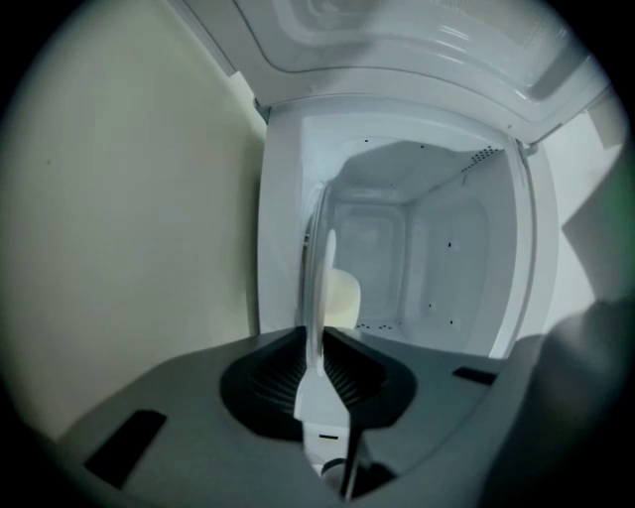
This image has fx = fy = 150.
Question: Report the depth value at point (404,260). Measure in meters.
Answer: 0.299 metres

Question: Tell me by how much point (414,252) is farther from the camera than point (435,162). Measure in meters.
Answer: 0.141 metres

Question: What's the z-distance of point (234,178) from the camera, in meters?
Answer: 0.101 metres

